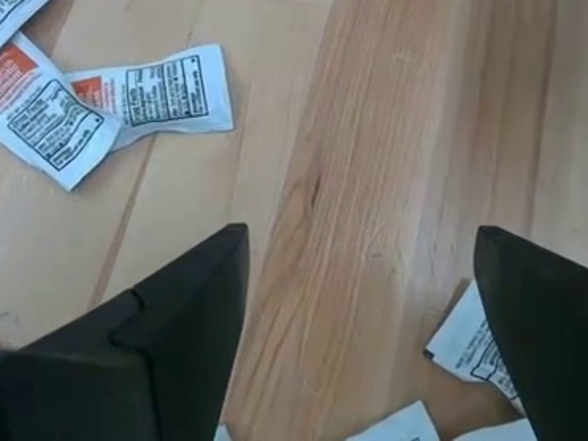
Is it false that the orange label seen at (13, 65) sits right of the photo's centre?
yes
Would the orange-label packet seen at (19, 99) be cut away before the middle if you cropped the photo bit by bit from its left side?
yes
Which edge of the photo, right or left, is the orange label seen at (13, 65) nearer to?
left
